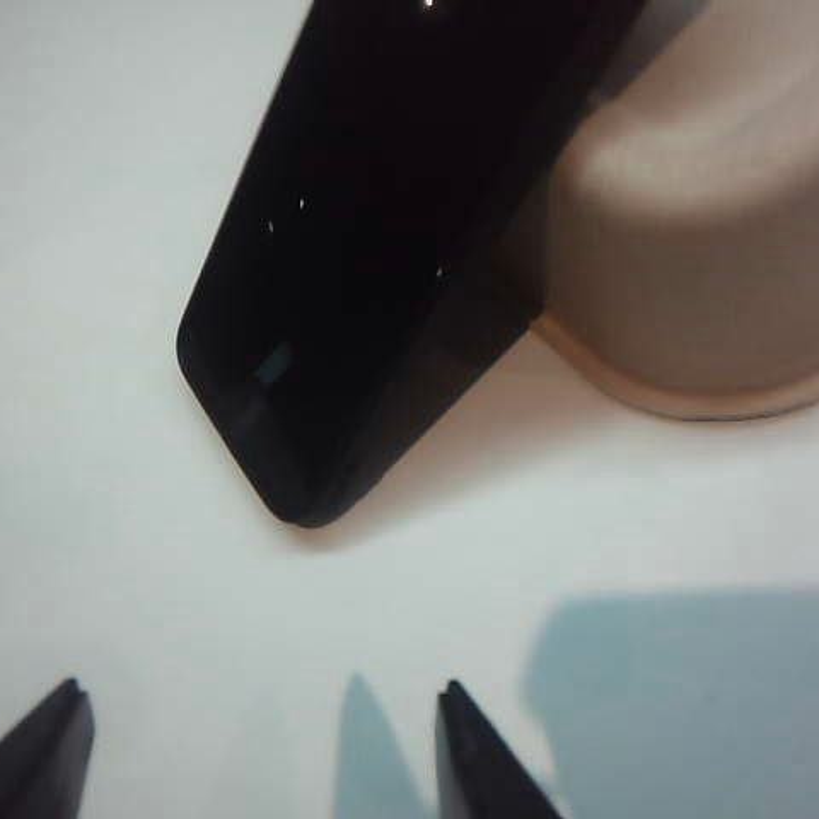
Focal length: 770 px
To aim straight at the cream tray located at (x=736, y=256), how far up or down in the gripper's frame should the gripper travel? Tell me briefly. Should be 32 mm up.
side-to-side offset of the cream tray located at (x=736, y=256) from fingertips
Tell me briefly. Approximately 78 mm to the right.
gripper pushed 30 mm where it points... still short of the cream tray located at (x=736, y=256)? yes
